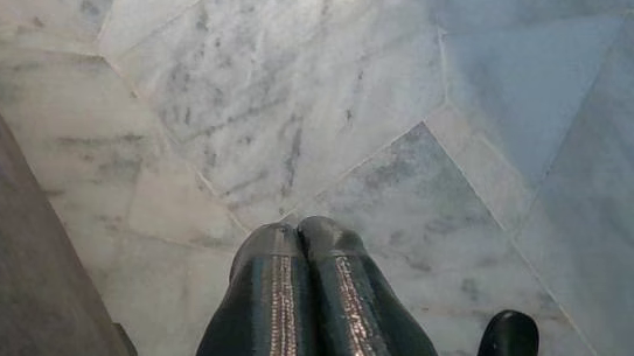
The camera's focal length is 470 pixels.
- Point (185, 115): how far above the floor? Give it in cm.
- Its height is 0.0 cm.
